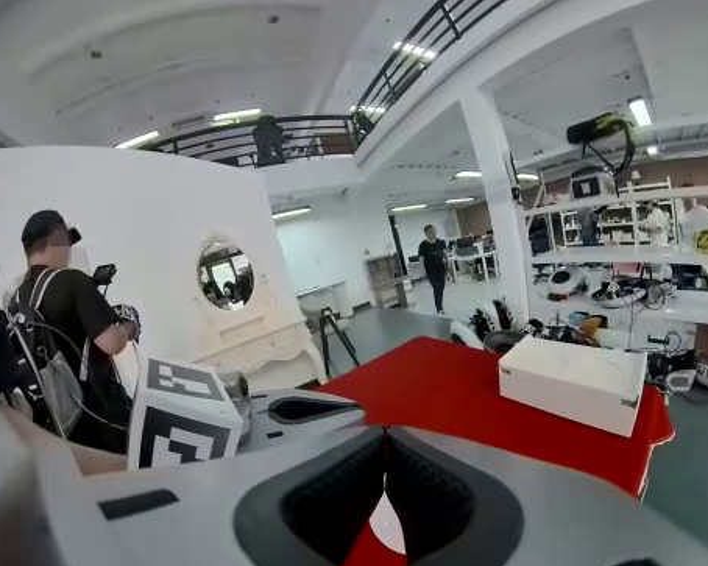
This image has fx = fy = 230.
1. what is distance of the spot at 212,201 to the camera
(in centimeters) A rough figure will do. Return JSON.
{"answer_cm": 189}
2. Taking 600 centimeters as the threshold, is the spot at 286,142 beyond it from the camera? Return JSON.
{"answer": false}
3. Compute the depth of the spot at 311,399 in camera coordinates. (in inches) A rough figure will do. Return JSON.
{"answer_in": 9}
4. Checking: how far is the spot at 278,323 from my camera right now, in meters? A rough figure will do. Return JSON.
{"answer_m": 2.04}
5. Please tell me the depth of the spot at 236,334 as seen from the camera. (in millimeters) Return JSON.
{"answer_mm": 1874}
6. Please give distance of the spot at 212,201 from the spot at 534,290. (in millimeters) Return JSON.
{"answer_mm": 2997}
